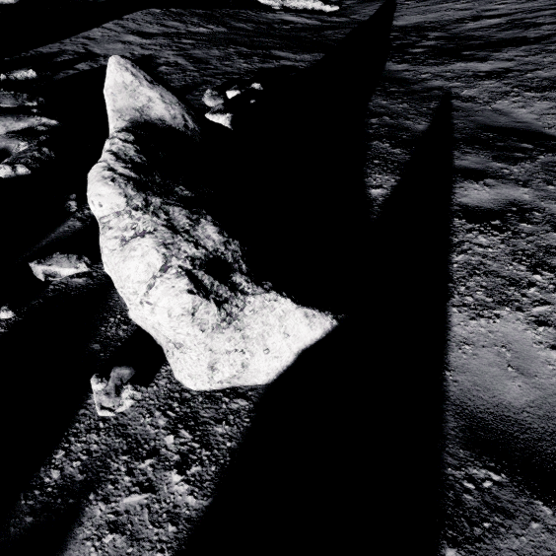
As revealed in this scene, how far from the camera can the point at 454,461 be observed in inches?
98.7

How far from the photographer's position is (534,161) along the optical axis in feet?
16.3

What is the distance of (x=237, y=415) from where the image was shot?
2.88m

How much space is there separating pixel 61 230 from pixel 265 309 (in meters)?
3.49

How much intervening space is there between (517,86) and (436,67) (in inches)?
91.7

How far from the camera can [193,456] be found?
8.79 ft

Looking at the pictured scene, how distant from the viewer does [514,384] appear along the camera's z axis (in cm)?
282

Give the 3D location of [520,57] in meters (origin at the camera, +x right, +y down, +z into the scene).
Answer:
(6.23, -5.67, 7.89)

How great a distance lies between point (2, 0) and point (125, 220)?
2608cm

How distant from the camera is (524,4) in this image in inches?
431

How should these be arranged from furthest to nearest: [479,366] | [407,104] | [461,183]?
[407,104], [461,183], [479,366]

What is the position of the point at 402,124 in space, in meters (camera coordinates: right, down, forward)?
(2.51, -3.08, 6.25)

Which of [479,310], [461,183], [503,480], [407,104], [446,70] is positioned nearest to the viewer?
[503,480]

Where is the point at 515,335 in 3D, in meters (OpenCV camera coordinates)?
(2.40, 0.58, 3.11)

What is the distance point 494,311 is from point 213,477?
3190 millimetres

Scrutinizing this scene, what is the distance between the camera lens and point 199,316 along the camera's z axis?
2.62 metres

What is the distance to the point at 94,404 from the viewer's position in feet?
9.77

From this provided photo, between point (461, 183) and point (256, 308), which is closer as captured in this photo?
point (256, 308)

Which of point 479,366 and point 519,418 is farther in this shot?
point 479,366

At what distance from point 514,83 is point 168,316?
29.9 ft

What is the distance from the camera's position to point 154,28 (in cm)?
1310

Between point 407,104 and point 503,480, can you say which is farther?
point 407,104

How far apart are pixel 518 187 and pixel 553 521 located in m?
4.14
